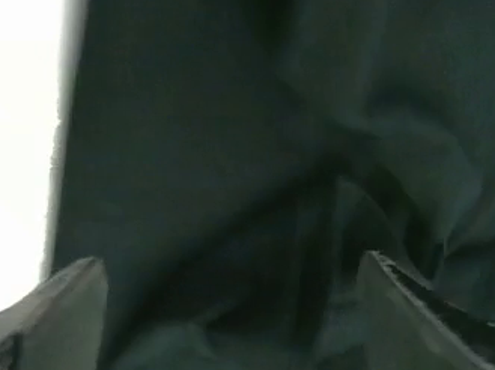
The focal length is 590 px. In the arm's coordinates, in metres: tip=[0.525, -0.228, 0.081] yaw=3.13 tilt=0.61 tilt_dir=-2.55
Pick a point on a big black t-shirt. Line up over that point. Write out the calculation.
Big black t-shirt: pixel (366, 38)
Going straight down, the gripper lands at: (145, 172)
Error right in the picture ~ 0.081 m
Error up in the picture ~ 0.033 m
Picture right, in the arm's axes = (cos(yaw), sin(yaw)) = (cos(3.13), sin(3.13)) = (-1.000, 0.012)
Picture up, in the arm's axes = (-sin(yaw), cos(yaw)) = (-0.012, -1.000)
Move = error right * picture right + error up * picture up = 0.081 * (-1.000, 0.012) + 0.033 * (-0.012, -1.000) = (-0.081, -0.032) m
New position = tip + move = (0.525, -0.228) + (-0.081, -0.032) = (0.444, -0.260) m
Length of the move = sqrt((-0.081)**2 + (-0.032)**2) = 0.087 m
Already lined up (within 0.02 m)? 0.087 >= 0.02, so no
